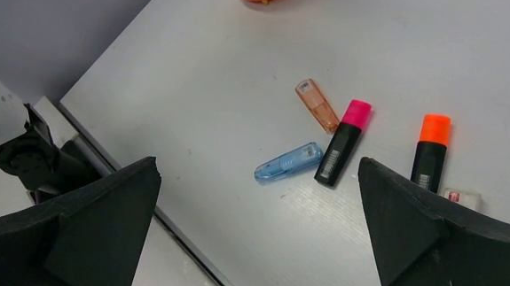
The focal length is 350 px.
> By how much should the gripper move forward to bring its tips level with the white eraser at (473, 201)? Measure in cm. Leave out the unit.
6.1
> Would the gripper have to move left or right to meet the blue marker?
right
> How far must I push the gripper forward so the fingertips line up with the blue marker? Measure in cm. Leave out the unit.
14.4
> What's the sideways correction so the jaws line up with the white eraser at (473, 201)? Measure in cm. Leave out the unit. Count right as positive.
18.2
